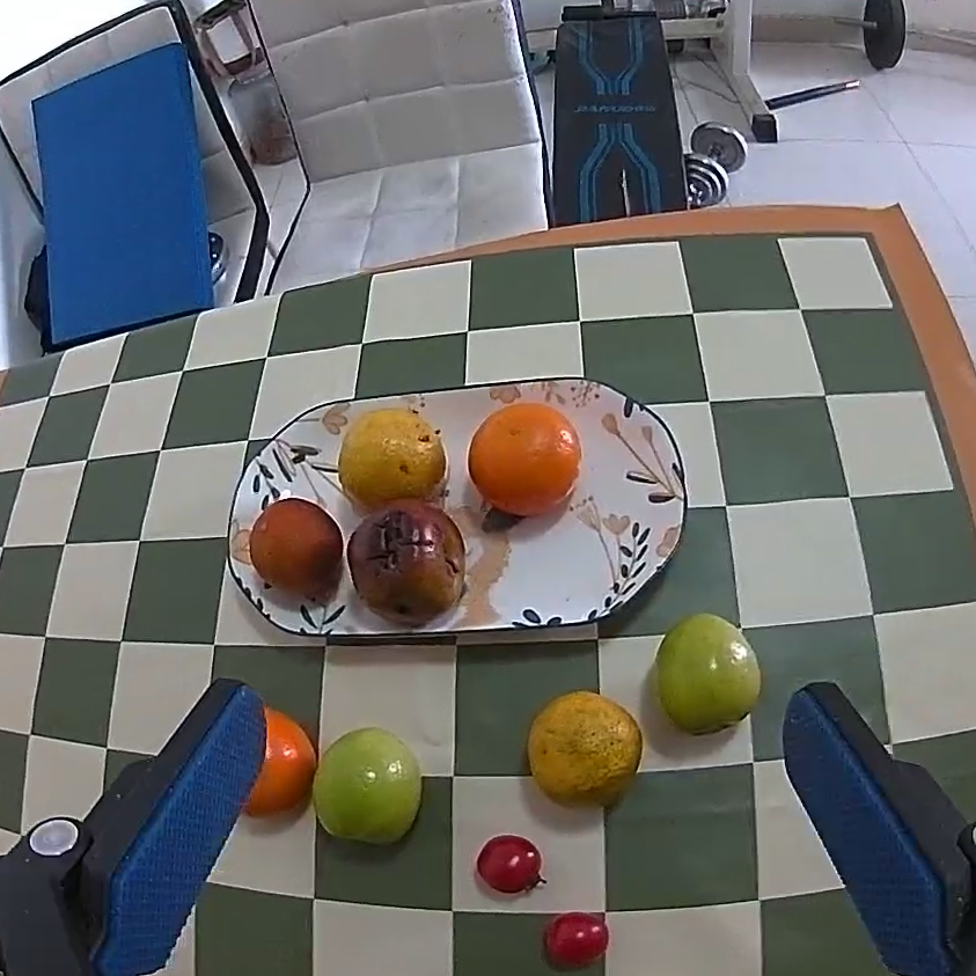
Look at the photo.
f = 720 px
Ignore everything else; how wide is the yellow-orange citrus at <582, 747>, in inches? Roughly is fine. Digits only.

2

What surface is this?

A green and cream checkered tabletop

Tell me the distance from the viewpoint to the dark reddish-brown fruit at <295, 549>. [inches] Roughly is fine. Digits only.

15

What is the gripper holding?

Nothing

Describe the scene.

Several round fruits in orange, yellow, green and dark reddish-brown sit on and around a white floral plate, with two small red fruits nearby. They are on a table with a green and cream checkered covering. White padded chairs and some exercise equipment are in the background.

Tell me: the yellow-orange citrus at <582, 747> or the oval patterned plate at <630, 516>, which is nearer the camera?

yellow-orange citrus

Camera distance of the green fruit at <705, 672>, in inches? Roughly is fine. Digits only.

13

